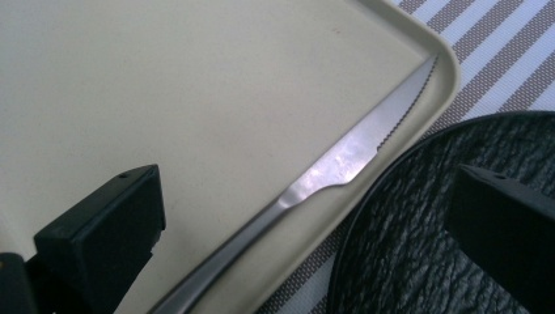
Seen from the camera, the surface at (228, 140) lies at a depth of 6.8 in.
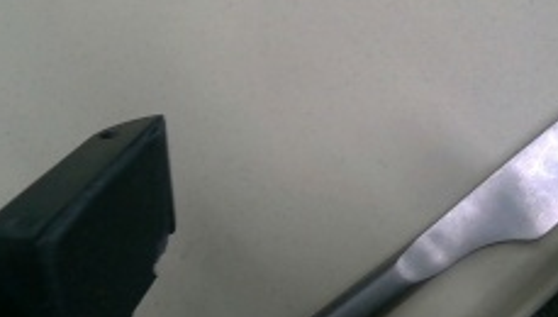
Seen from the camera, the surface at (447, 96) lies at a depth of 5.9 in.
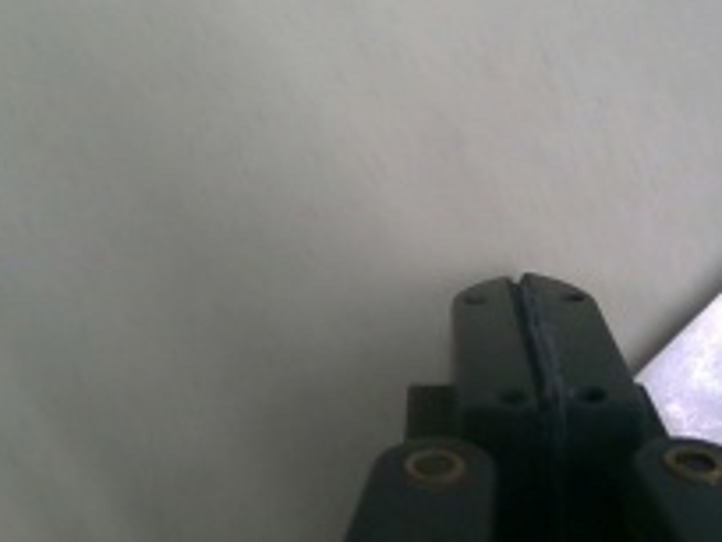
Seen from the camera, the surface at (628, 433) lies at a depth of 2.9 in.
